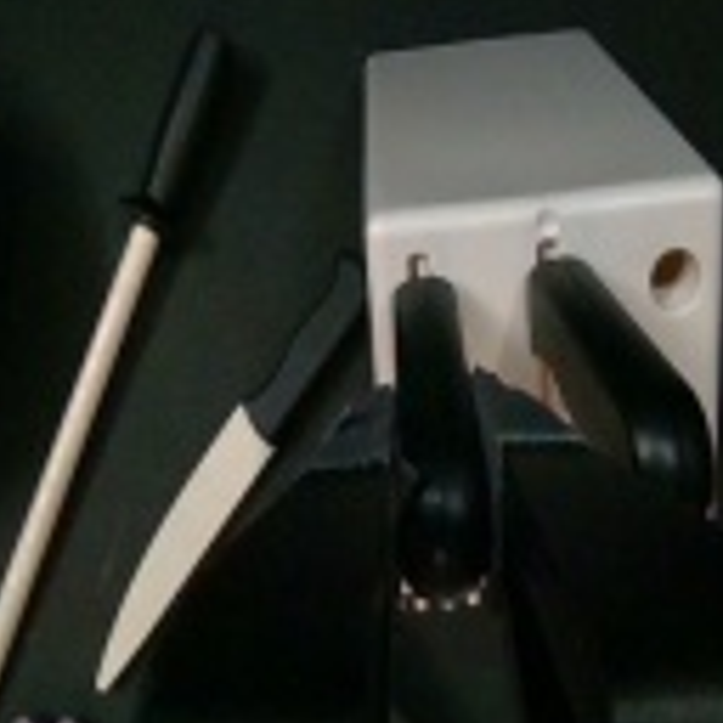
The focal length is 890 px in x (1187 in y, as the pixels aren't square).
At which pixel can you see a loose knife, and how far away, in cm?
[87, 392], 31.3 cm

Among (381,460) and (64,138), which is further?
(64,138)

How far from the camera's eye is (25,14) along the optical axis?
1.133 ft

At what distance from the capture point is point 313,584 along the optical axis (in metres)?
0.089

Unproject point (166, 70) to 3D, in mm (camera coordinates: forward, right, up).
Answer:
(335, -74, 83)

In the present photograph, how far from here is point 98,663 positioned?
1.026 ft

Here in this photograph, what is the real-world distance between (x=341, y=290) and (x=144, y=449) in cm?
8.3

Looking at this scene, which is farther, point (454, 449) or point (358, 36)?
point (358, 36)

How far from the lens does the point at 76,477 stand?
1.055ft

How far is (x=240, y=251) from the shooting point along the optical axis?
0.323 metres

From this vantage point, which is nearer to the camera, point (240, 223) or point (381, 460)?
point (381, 460)

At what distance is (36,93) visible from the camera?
34.1 cm

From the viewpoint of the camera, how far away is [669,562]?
0.087 metres

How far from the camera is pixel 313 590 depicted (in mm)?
88

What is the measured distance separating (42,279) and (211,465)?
8.6 cm

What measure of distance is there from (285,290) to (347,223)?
0.029 m

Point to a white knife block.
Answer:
(545, 155)

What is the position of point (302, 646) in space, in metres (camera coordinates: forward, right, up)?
(0.080, -0.005, -0.019)

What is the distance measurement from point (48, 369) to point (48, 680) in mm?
82
